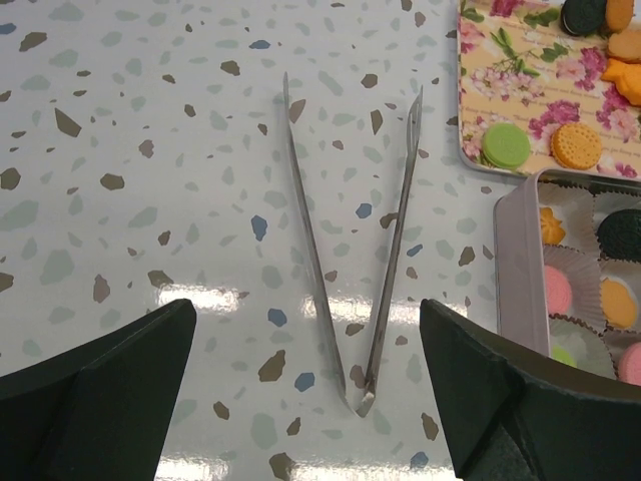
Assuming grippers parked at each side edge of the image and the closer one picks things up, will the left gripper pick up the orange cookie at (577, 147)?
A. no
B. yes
A
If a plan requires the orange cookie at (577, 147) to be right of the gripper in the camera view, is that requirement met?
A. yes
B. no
A
